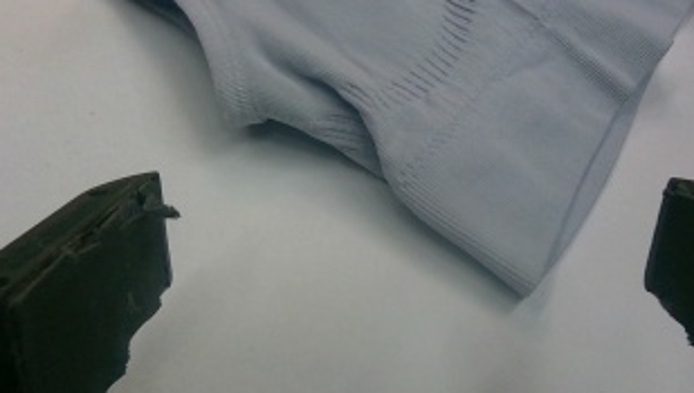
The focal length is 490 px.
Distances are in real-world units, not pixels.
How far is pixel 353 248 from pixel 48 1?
25.5cm

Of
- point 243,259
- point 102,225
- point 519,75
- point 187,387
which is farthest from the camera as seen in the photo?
point 519,75

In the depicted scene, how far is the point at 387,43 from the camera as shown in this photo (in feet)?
0.71

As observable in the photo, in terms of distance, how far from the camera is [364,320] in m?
0.16

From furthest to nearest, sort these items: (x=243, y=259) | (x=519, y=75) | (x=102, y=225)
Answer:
1. (x=519, y=75)
2. (x=243, y=259)
3. (x=102, y=225)

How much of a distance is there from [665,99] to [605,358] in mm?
159

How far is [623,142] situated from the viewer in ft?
0.72

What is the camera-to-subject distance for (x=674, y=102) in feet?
0.79

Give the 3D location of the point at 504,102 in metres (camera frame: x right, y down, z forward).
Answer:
(0.069, -0.041, 0.210)

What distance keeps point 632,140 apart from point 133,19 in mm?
274

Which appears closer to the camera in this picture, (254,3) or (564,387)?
(564,387)

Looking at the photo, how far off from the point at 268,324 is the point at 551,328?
0.299 ft

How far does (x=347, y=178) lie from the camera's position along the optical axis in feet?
0.66

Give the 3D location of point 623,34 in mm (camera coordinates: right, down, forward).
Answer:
(137, -80, 233)

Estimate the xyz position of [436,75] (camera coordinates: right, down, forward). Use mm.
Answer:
(39, -53, 209)

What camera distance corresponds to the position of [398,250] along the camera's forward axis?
0.18 metres

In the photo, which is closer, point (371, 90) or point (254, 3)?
point (371, 90)

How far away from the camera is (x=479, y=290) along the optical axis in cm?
16.7

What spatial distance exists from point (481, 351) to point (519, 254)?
0.04m

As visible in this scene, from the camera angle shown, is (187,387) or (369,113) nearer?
(187,387)

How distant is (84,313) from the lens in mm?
68

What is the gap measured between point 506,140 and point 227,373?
138mm

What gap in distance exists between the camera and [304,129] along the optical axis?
191 millimetres
